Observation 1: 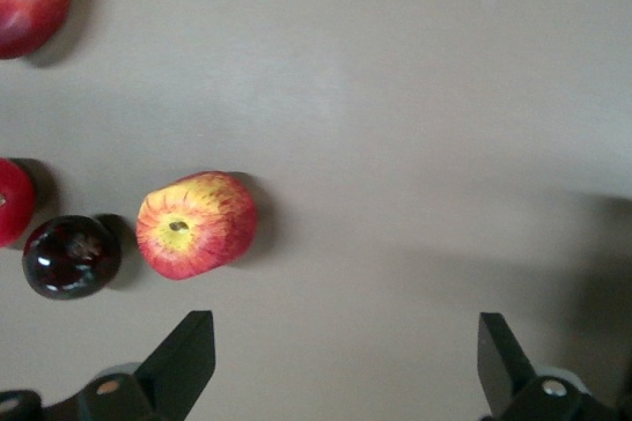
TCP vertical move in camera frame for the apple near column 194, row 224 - up
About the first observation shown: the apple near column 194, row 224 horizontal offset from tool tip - left: 101 millimeters
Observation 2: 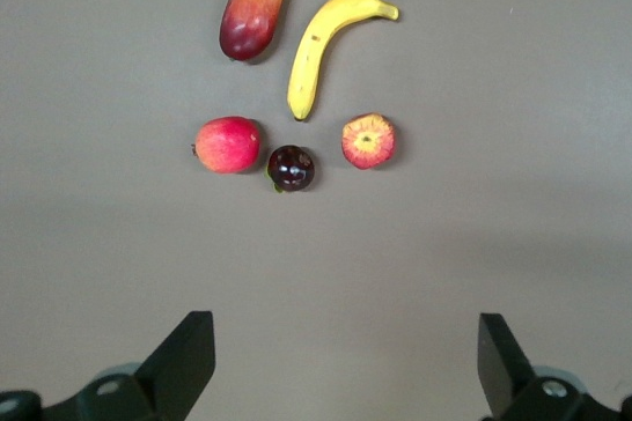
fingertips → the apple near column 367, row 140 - 387 millimeters
